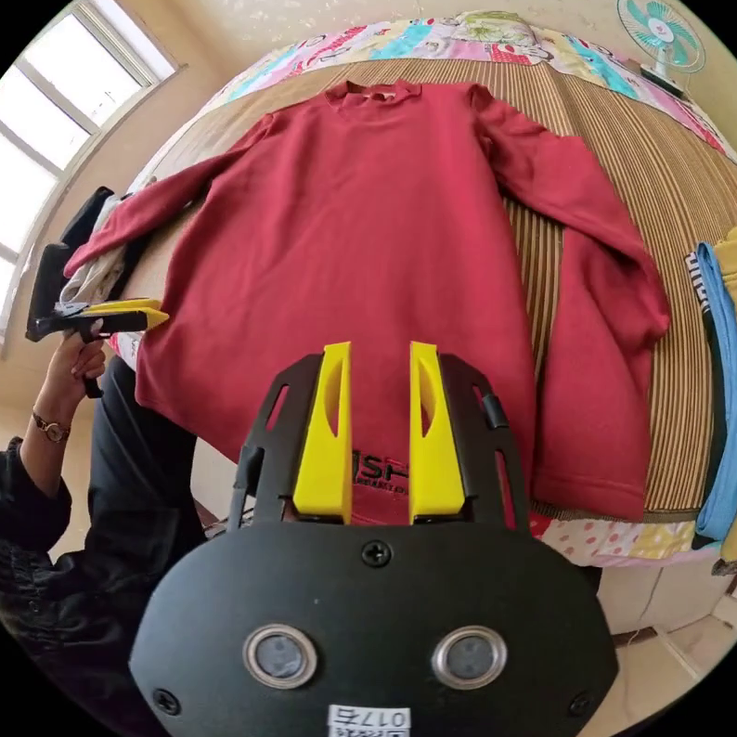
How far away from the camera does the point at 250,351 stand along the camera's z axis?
0.847 feet

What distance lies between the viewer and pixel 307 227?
277 mm

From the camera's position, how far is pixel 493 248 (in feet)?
0.66

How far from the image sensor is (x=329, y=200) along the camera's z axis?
279 millimetres

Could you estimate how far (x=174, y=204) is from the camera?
0.38 metres

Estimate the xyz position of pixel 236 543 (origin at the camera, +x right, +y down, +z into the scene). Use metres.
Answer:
(-0.030, 0.039, 0.046)

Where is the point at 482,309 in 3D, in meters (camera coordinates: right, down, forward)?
(0.096, -0.049, 0.202)

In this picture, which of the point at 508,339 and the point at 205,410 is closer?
the point at 508,339

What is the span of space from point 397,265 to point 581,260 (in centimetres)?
17.5

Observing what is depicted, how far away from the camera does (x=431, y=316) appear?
219 millimetres

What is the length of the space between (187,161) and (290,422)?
0.96 meters

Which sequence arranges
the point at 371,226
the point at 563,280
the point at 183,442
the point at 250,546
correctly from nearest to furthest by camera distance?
1. the point at 250,546
2. the point at 563,280
3. the point at 371,226
4. the point at 183,442

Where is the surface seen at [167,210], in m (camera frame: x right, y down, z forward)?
(-0.421, -0.320, 0.379)

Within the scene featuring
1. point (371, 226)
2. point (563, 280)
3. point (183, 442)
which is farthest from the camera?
point (183, 442)

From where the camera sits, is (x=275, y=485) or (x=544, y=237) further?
(x=544, y=237)

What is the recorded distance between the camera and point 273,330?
25.6 cm

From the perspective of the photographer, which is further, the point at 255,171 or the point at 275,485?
the point at 255,171

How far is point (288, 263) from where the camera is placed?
0.27 m

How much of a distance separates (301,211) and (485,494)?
34.3cm

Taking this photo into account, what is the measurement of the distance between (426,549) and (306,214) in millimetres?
340

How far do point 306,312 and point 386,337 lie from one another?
0.284ft

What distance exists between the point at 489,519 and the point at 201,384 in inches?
12.28

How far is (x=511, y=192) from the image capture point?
0.22 metres
